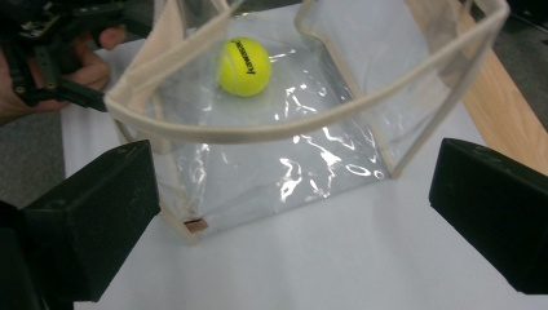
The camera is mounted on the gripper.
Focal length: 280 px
Q1. How wide do my fingers need to spread to hold the yellow tennis ball near (246, 67)? A rough figure will do.
A1. The span of the yellow tennis ball near (246, 67) from edge to edge is 6 cm.

